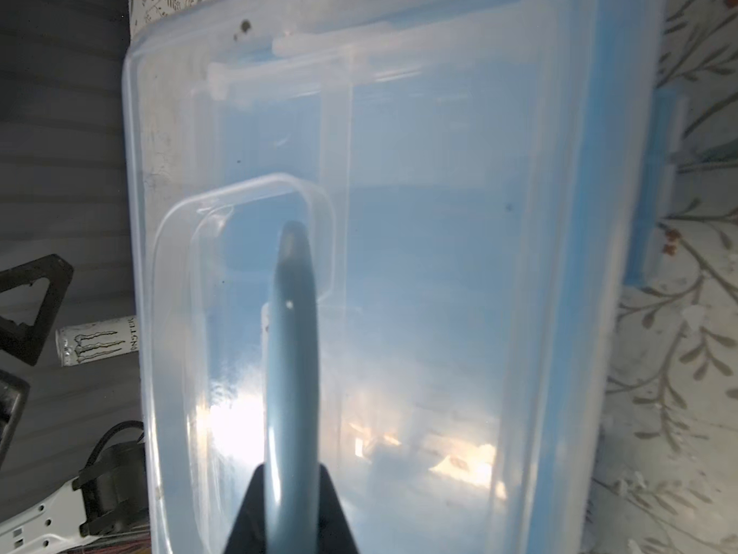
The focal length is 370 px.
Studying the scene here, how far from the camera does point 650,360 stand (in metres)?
0.170

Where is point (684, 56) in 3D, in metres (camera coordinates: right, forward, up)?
(0.107, 0.155, 0.073)

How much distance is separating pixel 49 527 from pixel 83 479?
51 millimetres

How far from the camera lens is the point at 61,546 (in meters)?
0.335

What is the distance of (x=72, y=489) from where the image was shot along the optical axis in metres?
0.355

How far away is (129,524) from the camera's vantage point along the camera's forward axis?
37.2cm

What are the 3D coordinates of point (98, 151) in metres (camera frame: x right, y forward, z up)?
(-0.468, 0.552, 0.206)

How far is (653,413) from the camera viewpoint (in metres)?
0.171

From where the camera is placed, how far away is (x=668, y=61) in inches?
6.18

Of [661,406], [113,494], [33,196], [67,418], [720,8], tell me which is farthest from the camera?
[67,418]

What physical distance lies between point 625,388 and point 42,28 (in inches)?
30.53

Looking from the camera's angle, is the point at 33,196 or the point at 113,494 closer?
the point at 113,494

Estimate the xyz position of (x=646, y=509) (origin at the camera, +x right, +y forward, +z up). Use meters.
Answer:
(0.109, 0.176, -0.089)

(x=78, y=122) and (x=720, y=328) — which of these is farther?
(x=78, y=122)

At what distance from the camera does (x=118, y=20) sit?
541 mm

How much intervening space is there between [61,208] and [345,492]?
25.12 inches

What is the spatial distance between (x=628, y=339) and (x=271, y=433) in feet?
0.534

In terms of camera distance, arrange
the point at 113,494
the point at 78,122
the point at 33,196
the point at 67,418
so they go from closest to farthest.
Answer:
1. the point at 113,494
2. the point at 33,196
3. the point at 78,122
4. the point at 67,418

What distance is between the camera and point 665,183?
161 millimetres

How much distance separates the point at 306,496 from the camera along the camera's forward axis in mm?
65
